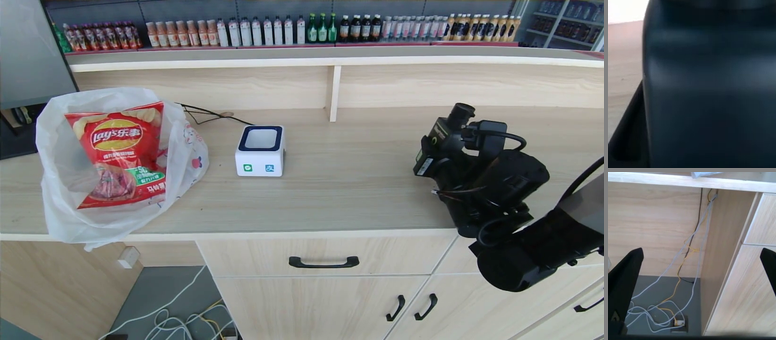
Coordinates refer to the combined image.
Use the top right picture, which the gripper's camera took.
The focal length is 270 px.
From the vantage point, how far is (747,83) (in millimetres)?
56

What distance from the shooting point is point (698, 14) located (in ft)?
0.19

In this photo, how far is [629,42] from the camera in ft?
1.27

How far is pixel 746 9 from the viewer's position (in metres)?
0.06

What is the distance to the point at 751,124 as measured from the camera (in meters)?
0.06

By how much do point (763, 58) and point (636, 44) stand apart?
341mm

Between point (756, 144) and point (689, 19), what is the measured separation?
33 millimetres

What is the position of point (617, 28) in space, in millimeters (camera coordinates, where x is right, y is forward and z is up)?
(-118, 427, 88)

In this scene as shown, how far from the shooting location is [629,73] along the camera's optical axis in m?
0.32

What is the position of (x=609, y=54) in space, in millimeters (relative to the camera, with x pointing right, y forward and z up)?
(-111, 364, 39)

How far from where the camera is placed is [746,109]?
0.06 metres

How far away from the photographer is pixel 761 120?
60 mm

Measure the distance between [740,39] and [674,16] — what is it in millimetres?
15

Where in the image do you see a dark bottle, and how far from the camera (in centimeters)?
[731, 107], 5.8 centimeters
